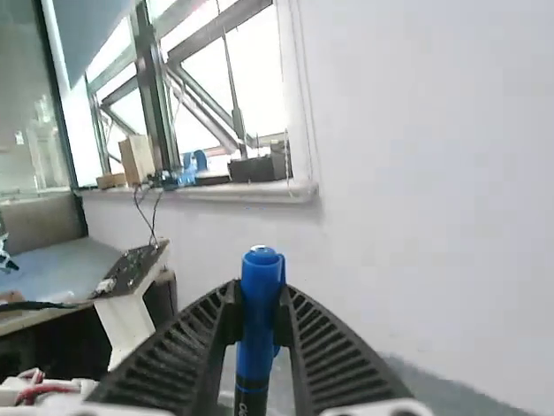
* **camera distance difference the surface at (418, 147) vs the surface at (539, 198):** 10 centimetres.
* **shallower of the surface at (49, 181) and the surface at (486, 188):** The surface at (486, 188).
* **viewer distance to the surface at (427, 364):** 57 centimetres.
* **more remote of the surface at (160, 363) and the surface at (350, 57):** The surface at (350, 57).
